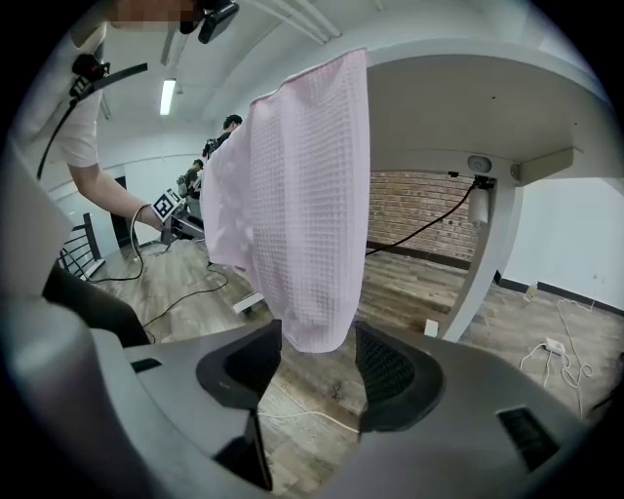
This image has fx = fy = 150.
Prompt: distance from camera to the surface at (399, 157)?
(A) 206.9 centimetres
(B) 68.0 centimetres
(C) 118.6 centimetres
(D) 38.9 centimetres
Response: C

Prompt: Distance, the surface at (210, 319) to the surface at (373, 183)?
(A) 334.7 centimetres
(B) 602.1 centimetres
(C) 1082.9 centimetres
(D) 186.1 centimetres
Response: D

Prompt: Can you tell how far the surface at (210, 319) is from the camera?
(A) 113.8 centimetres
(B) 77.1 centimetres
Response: B

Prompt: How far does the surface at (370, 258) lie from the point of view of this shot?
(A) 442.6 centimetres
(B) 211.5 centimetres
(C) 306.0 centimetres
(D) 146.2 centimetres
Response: D

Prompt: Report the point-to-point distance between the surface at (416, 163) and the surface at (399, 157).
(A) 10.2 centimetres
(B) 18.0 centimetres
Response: B

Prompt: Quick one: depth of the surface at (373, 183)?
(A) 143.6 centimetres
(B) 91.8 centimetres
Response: A

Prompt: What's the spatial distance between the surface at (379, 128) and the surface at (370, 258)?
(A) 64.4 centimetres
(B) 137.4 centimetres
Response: B

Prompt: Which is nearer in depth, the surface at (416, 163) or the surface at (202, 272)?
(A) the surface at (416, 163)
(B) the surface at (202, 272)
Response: A

